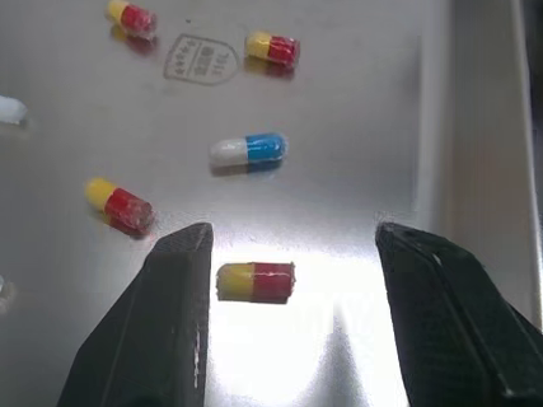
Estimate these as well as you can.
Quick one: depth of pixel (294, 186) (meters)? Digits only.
0.139

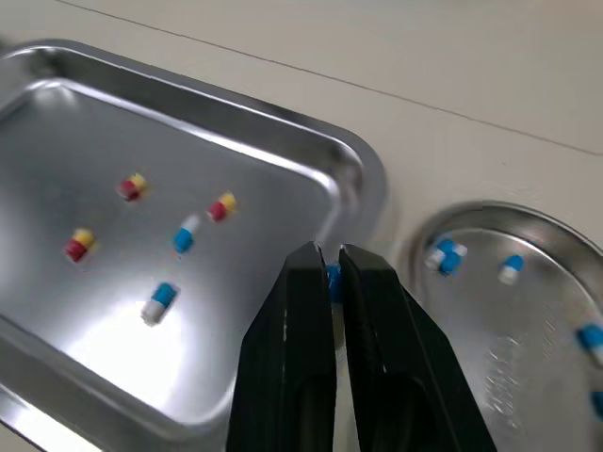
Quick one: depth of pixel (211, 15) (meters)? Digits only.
0.356

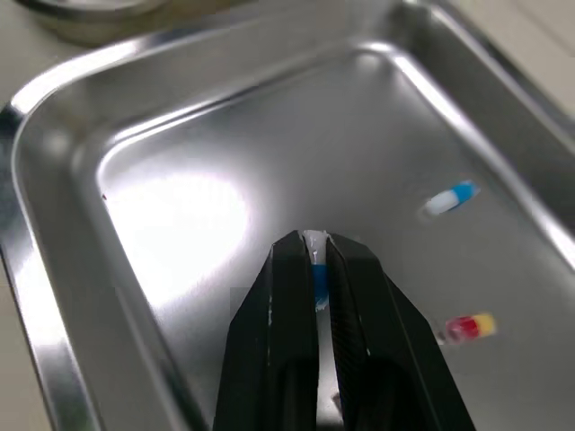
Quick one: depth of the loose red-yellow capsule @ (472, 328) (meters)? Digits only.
0.127

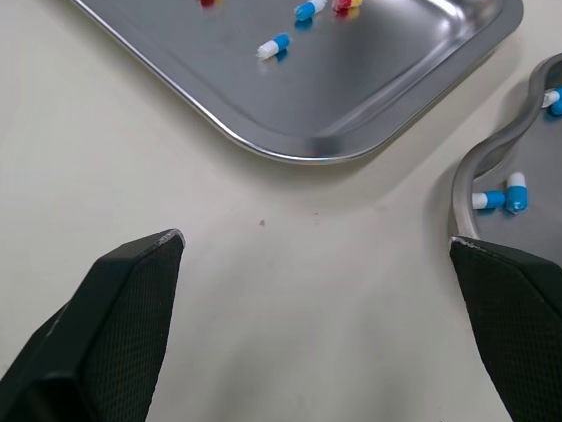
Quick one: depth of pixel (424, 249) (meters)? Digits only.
0.158

